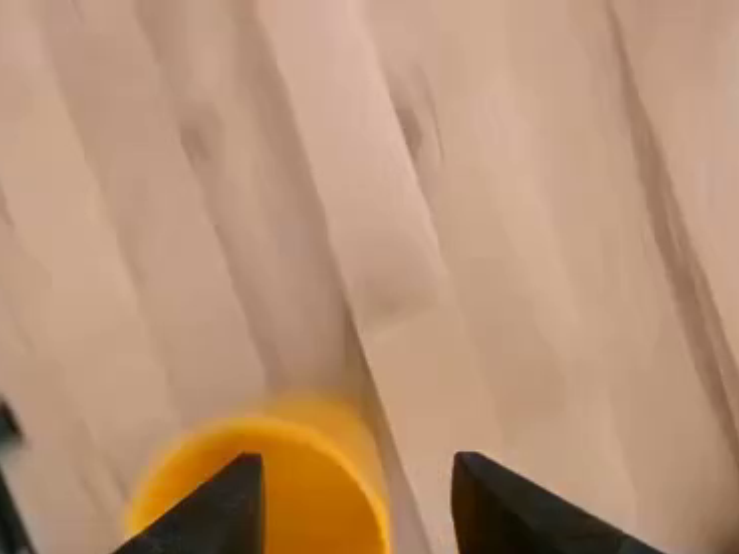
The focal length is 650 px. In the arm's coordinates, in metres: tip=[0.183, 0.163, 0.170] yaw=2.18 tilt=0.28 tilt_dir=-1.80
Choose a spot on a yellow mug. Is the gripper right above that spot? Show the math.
Yellow mug: pixel (320, 508)
Where the gripper would land: (409, 344)
Error right in the picture ≈ -0.038 m
Error up in the picture ≈ -0.075 m
Picture right, in the arm's axes = (cos(yaw), sin(yaw)) = (cos(2.18), sin(2.18)) = (-0.572, 0.820)
Picture up, in the arm's axes = (-sin(yaw), cos(yaw)) = (-0.820, -0.572)
Move = error right * picture right + error up * picture up = -0.038 * (-0.572, 0.820) + (-0.075) * (-0.820, -0.572) = (0.083, 0.012) m
Target = tip + move = (0.183, 0.163) + (0.083, 0.012) = (0.266, 0.175) m
Length of the move = sqrt(0.083^2 + 0.012^2) = 0.084 m
Lined up (within 0.02 m)? 0.084 >= 0.02, so no
